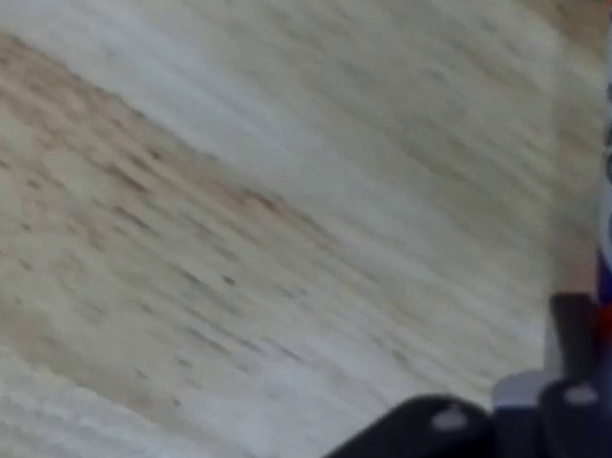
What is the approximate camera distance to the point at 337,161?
0.16 metres

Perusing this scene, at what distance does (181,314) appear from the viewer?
175mm

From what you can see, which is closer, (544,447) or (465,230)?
(544,447)

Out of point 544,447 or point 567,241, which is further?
point 567,241

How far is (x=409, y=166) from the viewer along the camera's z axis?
0.531 feet

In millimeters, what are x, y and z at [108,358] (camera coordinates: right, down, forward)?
(-35, 24, 179)

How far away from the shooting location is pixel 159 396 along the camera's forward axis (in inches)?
7.11

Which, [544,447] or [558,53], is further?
[558,53]

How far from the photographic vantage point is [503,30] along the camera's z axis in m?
0.15

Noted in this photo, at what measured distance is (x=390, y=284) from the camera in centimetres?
16.9

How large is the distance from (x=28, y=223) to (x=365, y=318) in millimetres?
61

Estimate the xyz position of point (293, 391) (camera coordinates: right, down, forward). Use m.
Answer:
(-0.002, 0.031, 0.178)

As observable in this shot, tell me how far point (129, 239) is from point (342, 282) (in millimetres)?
38

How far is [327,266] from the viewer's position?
169 millimetres

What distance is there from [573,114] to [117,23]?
0.08 meters

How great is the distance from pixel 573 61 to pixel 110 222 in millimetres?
85

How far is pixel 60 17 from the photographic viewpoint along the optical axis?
0.16m

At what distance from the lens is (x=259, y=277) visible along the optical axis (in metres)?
0.17

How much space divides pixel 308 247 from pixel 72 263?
41 mm

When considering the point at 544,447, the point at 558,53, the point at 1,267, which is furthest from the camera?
the point at 1,267

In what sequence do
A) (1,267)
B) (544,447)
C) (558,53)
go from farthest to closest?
(1,267) > (558,53) > (544,447)

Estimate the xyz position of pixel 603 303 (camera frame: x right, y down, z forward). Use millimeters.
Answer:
(49, 12, 147)
